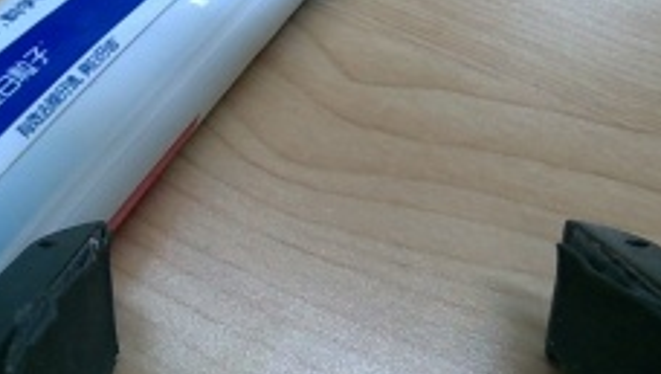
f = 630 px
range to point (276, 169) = 12.4 centimetres
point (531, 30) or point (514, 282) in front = point (514, 282)
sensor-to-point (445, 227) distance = 11.9 centimetres
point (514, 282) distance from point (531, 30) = 6.3 centimetres
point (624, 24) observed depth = 15.1 centimetres
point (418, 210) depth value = 12.1 centimetres
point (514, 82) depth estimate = 13.9 centimetres
